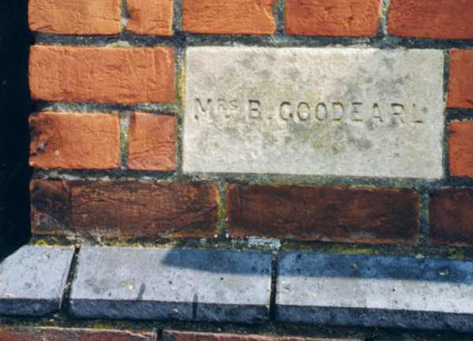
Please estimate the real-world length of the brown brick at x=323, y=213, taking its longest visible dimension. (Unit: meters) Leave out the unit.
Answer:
0.224
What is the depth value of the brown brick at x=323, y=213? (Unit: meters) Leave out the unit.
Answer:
1.110
